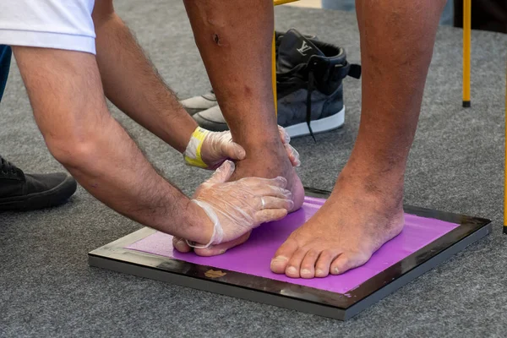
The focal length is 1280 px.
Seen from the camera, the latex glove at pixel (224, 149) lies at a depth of 7 ft.
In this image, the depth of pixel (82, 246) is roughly 7 ft.
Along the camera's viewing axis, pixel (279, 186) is 7 ft out.
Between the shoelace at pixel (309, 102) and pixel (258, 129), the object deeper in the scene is the shoelace at pixel (309, 102).
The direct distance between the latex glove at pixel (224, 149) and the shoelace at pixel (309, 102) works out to 2 ft.
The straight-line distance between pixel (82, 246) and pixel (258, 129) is 1 ft.
